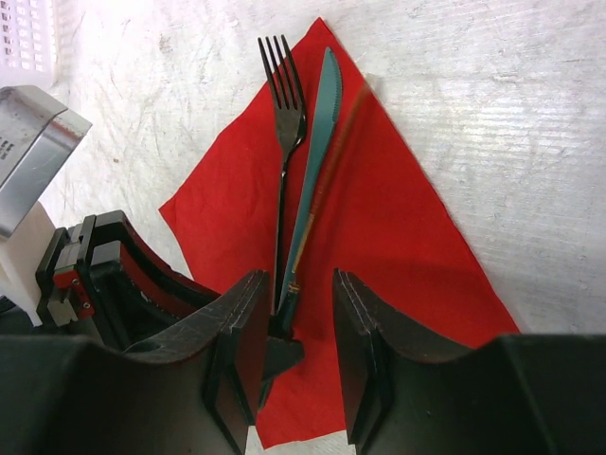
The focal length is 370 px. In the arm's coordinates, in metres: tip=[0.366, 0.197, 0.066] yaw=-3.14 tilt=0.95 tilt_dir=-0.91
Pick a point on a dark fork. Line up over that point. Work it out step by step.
Dark fork: pixel (289, 113)
Spot straight below the gripper: (370, 247)
Offset right in the image ≈ -0.055 m
Offset up in the image ≈ 0.071 m
Image right, in the arm's axes = (cos(yaw), sin(yaw)) = (cos(-3.14), sin(-3.14)) = (-1.000, -0.002)
Image up, in the arm's axes = (-sin(yaw), cos(yaw)) = (0.002, -1.000)
Move = offset right × image right + offset up × image up = -0.055 × (-1.000, -0.002) + 0.071 × (0.002, -1.000) = (0.055, -0.071) m
Goal = tip + move = (0.366, 0.197) + (0.055, -0.071) = (0.421, 0.126) m
Distance to move = √(0.055² + (-0.071)²) = 0.090 m
Lined up already (within 0.02 m)? 0.090 ≥ 0.02, so no
